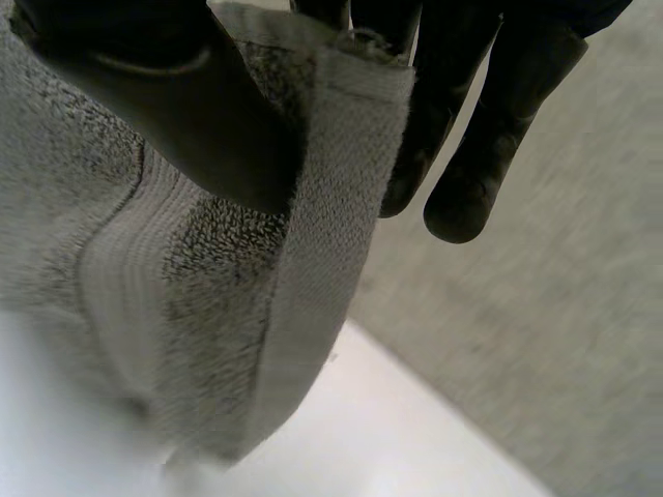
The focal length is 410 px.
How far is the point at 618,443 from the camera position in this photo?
1.845 ft

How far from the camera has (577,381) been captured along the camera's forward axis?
22.80 inches

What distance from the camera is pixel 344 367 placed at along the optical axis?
615 mm

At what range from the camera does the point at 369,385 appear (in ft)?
2.001

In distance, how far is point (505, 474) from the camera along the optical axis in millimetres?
598

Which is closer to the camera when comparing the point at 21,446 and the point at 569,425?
the point at 21,446

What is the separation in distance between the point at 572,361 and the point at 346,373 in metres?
0.325

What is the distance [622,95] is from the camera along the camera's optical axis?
53.2 cm

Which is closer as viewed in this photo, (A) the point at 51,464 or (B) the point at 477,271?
(A) the point at 51,464

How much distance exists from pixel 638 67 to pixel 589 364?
403mm

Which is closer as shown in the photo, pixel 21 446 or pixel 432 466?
pixel 21 446

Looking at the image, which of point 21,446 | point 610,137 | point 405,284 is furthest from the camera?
point 405,284

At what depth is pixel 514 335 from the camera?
611 millimetres

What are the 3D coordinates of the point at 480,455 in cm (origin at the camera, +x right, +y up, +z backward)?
(22.6, -31.2, -60.0)

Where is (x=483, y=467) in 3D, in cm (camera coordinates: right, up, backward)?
(22.6, -32.3, -58.7)

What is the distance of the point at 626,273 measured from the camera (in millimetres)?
545

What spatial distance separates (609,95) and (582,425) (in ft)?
1.508

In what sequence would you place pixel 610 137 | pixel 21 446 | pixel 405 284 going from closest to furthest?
pixel 21 446 < pixel 610 137 < pixel 405 284

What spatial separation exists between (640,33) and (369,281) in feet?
1.653

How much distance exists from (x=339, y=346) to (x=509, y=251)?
29.7cm

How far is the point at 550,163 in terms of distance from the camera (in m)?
0.574

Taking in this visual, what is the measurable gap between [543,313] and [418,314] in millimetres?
185

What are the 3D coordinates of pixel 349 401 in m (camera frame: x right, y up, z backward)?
(0.030, -0.218, -0.570)
